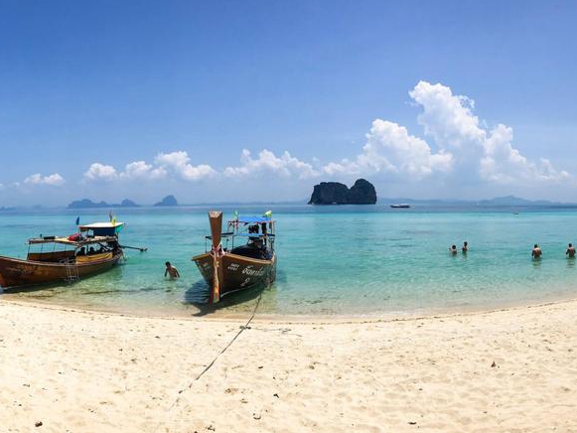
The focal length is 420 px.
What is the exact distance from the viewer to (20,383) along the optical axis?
6.97m

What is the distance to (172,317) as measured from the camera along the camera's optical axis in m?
15.2

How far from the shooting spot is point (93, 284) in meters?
22.5

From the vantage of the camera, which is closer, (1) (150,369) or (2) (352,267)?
(1) (150,369)

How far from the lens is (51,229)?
257ft

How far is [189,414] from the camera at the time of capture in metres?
6.63

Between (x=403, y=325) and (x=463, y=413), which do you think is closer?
(x=463, y=413)

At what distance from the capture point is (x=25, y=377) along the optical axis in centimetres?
729

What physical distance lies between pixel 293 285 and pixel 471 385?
14.0 metres

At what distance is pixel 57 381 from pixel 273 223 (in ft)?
57.4

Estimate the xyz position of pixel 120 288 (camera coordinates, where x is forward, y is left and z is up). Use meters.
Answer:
(21.30, 8.59, -3.69)

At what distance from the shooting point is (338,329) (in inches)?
496

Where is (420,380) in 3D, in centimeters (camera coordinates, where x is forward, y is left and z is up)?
(796, -249, -311)

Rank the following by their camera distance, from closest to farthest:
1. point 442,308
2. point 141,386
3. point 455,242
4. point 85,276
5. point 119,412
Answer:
point 119,412 → point 141,386 → point 442,308 → point 85,276 → point 455,242

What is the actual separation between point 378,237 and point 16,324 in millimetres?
41998

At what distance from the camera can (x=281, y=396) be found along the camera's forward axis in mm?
7407

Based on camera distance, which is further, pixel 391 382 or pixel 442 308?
pixel 442 308

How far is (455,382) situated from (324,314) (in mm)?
7989

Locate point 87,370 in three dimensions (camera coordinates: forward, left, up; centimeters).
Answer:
(819, 395, -305)

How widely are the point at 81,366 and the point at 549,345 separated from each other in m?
10.3

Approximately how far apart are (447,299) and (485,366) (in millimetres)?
9608

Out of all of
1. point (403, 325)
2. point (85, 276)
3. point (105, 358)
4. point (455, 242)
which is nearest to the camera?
point (105, 358)

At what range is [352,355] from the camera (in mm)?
9710
